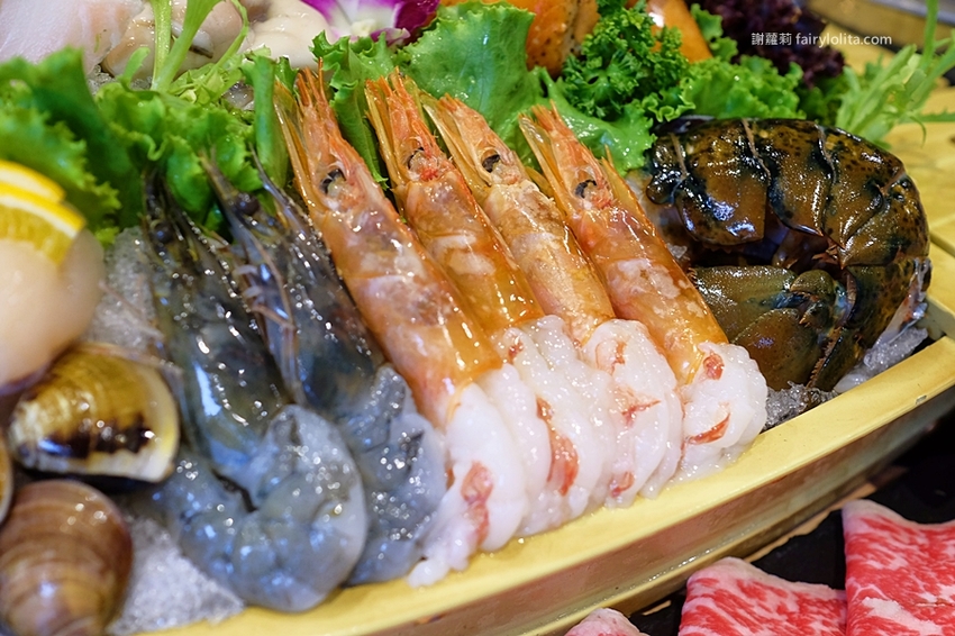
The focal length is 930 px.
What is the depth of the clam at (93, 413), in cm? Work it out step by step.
Endpoints: (9, 424), (179, 423)
True size ≈ 4.8 cm
Size in the image = √((179 − 9)² + (424 − 423)²) = 170 px
Distance from the camera = focal length × true size ÷ size in the image = 930 × 4.8 ÷ 170 = 26.3 cm
